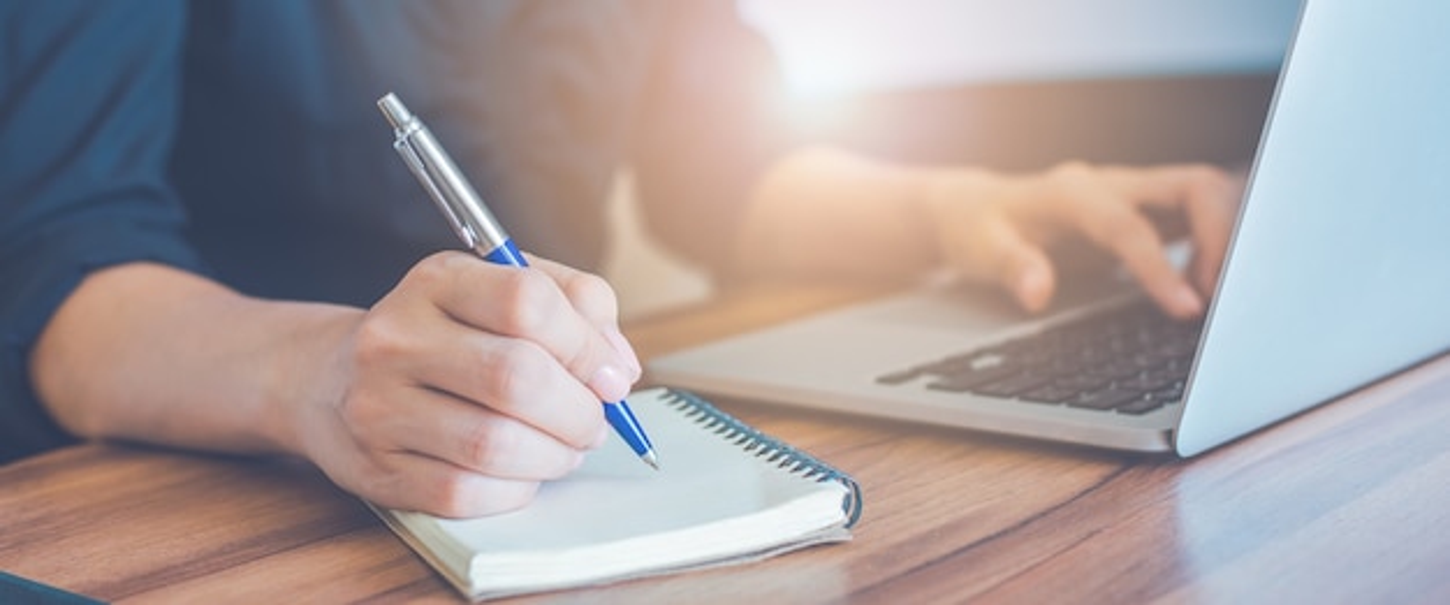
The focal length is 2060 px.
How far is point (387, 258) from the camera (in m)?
1.04
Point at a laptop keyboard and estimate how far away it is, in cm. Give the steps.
Pixel: (1078, 362)
Endpoints: (876, 381), (1196, 348)
Size in pixels = sqrt((1196 - 876)^2 + (381 - 348)^2) = 322 px
Physical size: about 12.3 cm
Depth = focal length * physical size / size in pixels = 2060 * 12.3 / 322 = 78.7 cm
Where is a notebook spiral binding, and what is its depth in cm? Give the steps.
Pixel: (765, 446)
Endpoints: (665, 390), (860, 501)
Size in pixels = sqrt((860 - 665)^2 + (501 - 390)^2) = 224 px
Physical size: about 7.4 cm
Depth = focal length * physical size / size in pixels = 2060 * 7.4 / 224 = 68.1 cm
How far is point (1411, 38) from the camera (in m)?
0.67
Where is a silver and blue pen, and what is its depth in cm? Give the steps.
Pixel: (480, 228)
Endpoints: (383, 98), (656, 464)
Size in pixels = sqrt((656 - 383)^2 + (464 - 98)^2) = 457 px
Physical size: about 14.5 cm
Depth = focal length * physical size / size in pixels = 2060 * 14.5 / 457 = 65.4 cm
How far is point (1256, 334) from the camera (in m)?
0.66
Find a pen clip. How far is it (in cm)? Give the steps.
Pixel: (436, 191)
Endpoints: (397, 140), (475, 246)
Size in pixels = sqrt((475 - 397)^2 + (246 - 140)^2) = 132 px
Physical size: about 4.2 cm
Depth = focal length * physical size / size in pixels = 2060 * 4.2 / 132 = 65.5 cm
